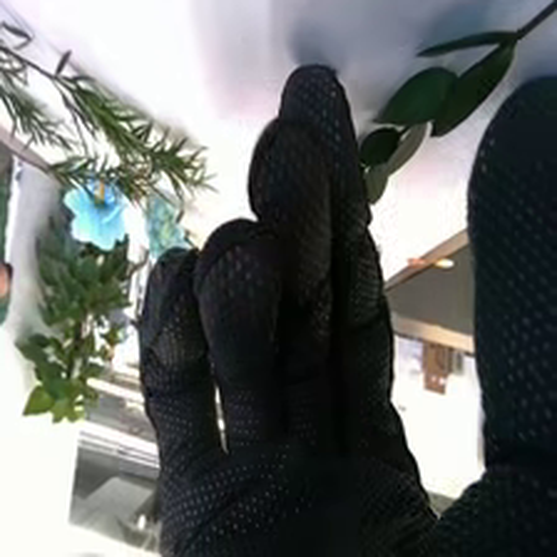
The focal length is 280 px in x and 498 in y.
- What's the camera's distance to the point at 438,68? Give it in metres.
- I'd estimate 0.094 metres.
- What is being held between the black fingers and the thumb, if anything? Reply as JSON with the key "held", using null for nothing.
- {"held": null}
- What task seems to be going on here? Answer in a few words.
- Handling or arranging flowers and greenery
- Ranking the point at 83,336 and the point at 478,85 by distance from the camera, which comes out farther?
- The point at 83,336 sits farther back.
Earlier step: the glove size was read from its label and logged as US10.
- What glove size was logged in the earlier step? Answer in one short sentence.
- The logged glove size was US10.
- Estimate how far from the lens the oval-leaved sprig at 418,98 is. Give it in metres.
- It's about 0.100 metres away.
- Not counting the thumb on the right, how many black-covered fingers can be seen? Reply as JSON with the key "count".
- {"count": 4}
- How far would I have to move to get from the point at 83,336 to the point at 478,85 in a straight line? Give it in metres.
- It comes to 3.307 metres.
